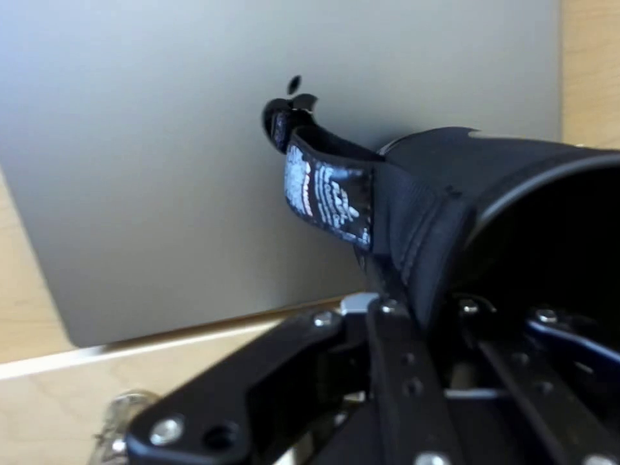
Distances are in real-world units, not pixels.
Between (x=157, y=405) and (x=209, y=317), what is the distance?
24.8 cm

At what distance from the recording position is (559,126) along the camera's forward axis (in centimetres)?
31.9

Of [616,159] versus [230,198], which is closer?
[616,159]

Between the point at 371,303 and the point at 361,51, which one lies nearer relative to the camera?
the point at 371,303

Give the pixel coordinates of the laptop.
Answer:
(172, 193)

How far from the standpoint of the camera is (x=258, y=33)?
281 millimetres

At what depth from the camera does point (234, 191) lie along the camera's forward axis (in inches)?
12.14

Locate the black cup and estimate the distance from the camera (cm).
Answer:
(442, 172), 14.4 cm

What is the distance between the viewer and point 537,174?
0.115 m

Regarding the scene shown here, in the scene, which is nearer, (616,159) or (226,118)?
(616,159)

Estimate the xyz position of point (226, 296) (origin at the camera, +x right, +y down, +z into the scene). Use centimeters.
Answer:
(-5.8, 4.4, 33.0)

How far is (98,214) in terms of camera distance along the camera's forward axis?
0.993 feet

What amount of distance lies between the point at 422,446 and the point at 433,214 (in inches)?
2.78

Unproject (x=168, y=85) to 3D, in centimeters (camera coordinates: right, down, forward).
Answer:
(-8.5, -8.8, 28.4)

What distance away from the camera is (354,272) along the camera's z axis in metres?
0.335

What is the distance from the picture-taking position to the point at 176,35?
277mm

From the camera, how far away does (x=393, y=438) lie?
74mm

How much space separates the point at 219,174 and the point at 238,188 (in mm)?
15

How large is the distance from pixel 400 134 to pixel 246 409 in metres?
0.248
